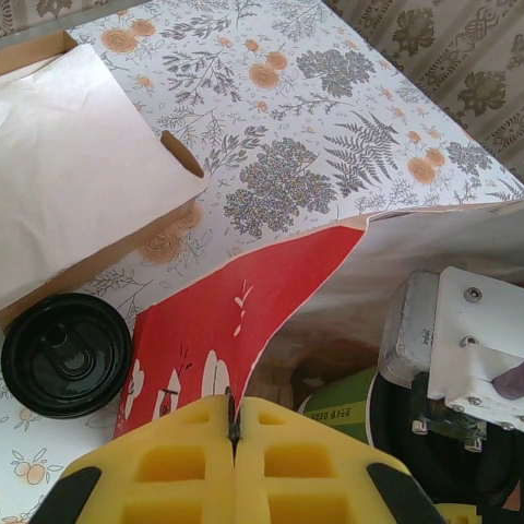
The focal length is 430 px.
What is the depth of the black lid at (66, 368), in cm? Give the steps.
Real size ≈ 9.0 cm
Opposite edges: (66, 294), (66, 417)
Size in pixels = 417 - 294 = 123 px
Depth = focal length * real size / size in pixels = 430 * 9.0 / 123 = 31.5 cm
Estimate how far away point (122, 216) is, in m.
0.342
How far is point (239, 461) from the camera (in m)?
0.066
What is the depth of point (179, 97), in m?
0.489
